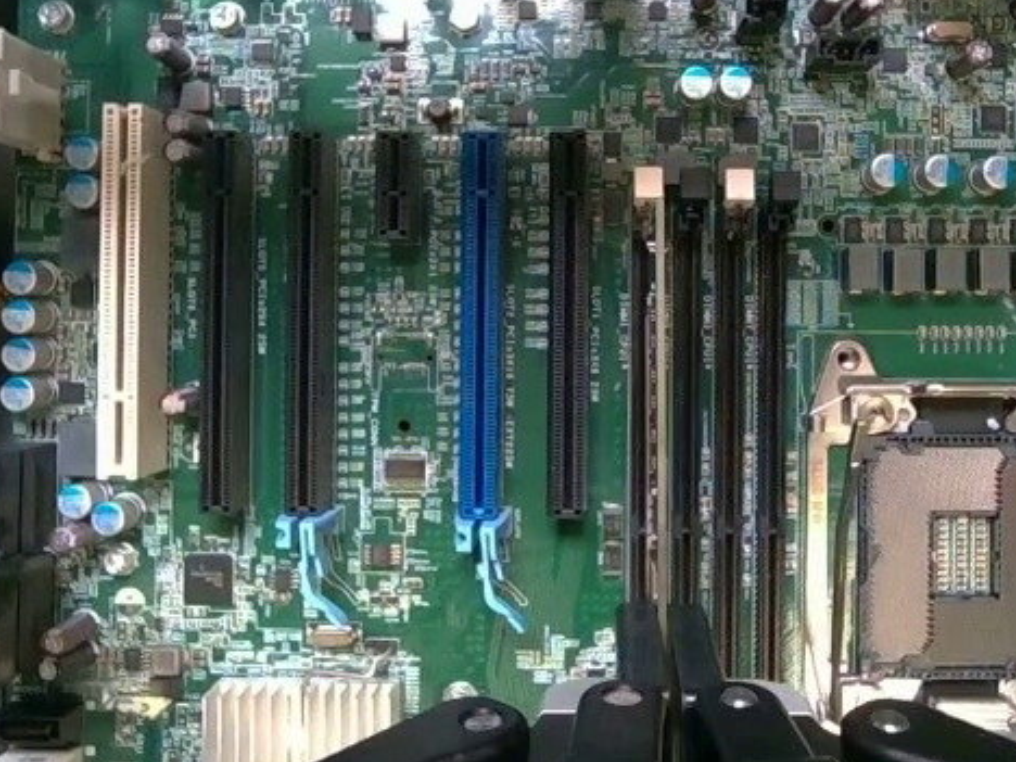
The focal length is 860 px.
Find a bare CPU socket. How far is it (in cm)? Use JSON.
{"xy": [964, 541], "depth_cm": 20.5}
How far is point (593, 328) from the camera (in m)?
0.21
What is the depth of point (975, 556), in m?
0.20
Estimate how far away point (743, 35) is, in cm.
20.8
